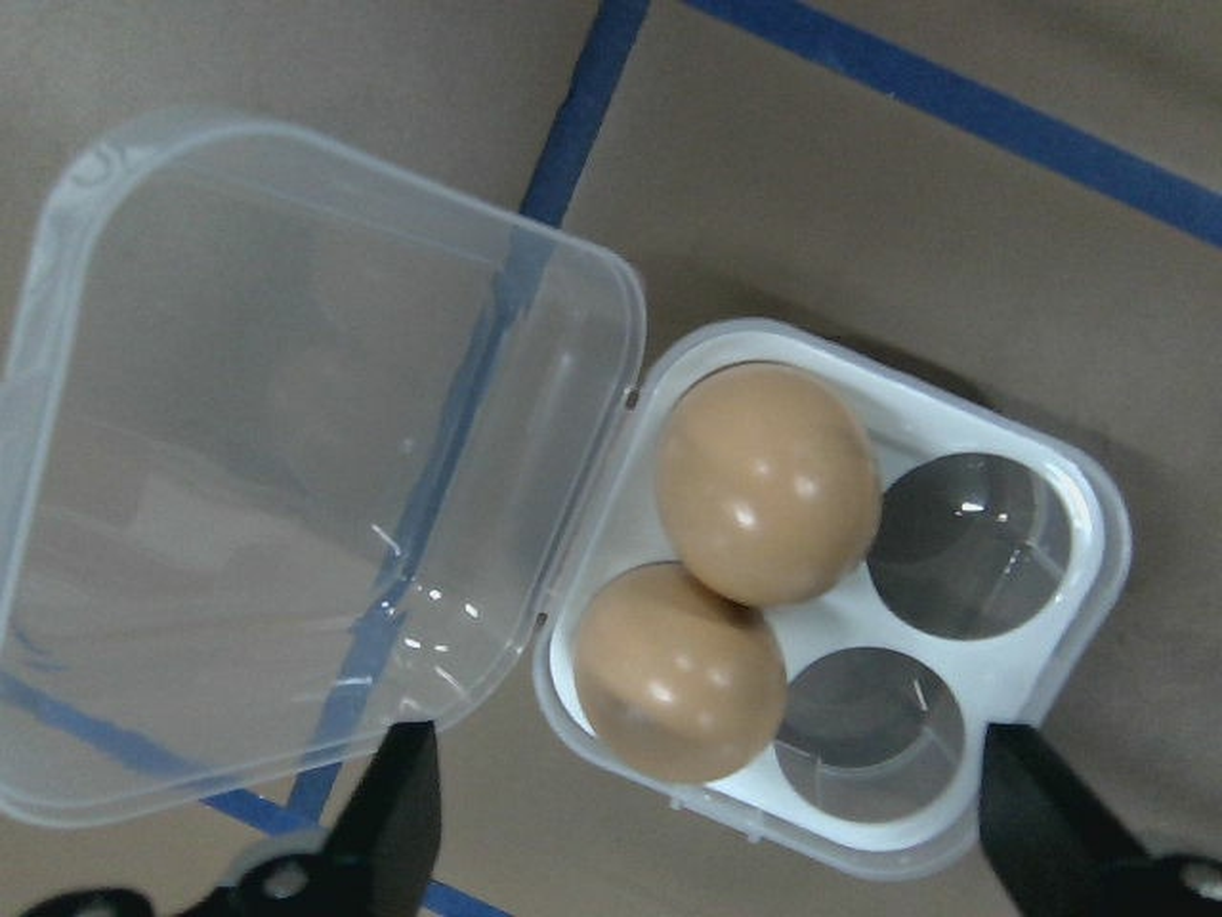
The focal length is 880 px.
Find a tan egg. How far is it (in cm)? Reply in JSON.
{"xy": [770, 505], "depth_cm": 15.2}
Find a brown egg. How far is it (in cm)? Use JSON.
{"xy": [676, 667], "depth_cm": 15.9}
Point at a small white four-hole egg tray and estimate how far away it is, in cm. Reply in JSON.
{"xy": [1003, 679], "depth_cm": 18.7}
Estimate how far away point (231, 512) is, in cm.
21.7
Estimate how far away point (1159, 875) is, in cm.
10.1
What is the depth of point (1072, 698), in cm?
21.7
